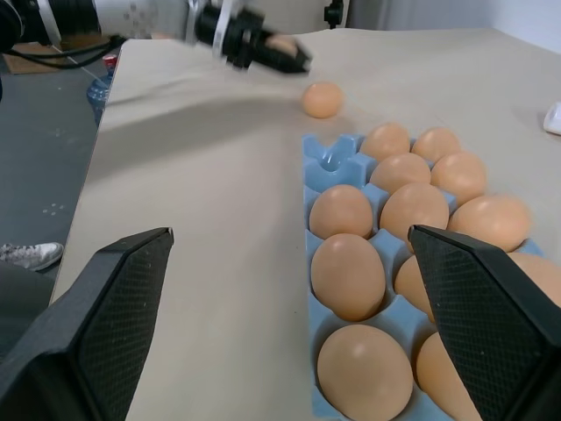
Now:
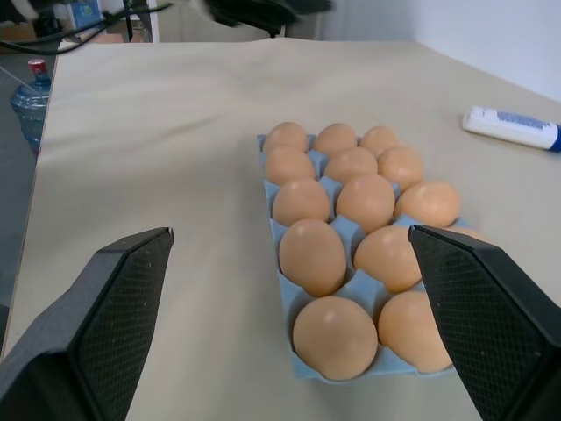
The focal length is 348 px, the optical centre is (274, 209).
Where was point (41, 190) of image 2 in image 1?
[88, 185]
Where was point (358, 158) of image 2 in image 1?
[410, 163]
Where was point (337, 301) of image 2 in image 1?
[369, 332]
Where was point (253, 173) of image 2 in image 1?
[296, 175]
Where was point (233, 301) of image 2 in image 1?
[259, 315]
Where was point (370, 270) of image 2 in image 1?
[412, 297]
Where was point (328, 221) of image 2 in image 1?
[369, 236]
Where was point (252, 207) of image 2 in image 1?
[291, 212]
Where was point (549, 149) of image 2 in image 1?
out of view
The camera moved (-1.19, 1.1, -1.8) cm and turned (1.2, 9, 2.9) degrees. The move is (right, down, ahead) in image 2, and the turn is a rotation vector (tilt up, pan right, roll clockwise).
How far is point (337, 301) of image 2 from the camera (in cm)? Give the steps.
Same point in image 1: (369, 332)
Lens distortion: small
Corrected for the turn = (369, 332) rotated by (-1.2, -9, -2.9) degrees = (319, 333)
Shift in y = 333 - 301 = 32 px
Pixels from centre = 333 - 209 = 124 px
Depth = (focal length * move down - pixels from centre * move ahead) / shift = (348 * 1.1 - 124 * (-1.8)) / 32 = (382.8 - (-223.2)) / 32 = 606 / 32 = 18.9 cm
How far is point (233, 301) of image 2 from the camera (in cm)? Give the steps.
Same point in image 1: (259, 315)
Lens distortion: small
Corrected for the turn = (259, 315) rotated by (-1.2, -9, -2.9) degrees = (209, 327)
Shift in y = 327 - 301 = 26 px
Pixels from centre = 327 - 209 = 118 px
Depth = (focal length * move down - pixels from centre * move ahead) / shift = (348 * 1.1 - 118 * (-1.8)) / 26 = (382.8 - (-212.4)) / 26 = 595.2 / 26 = 22.9 cm
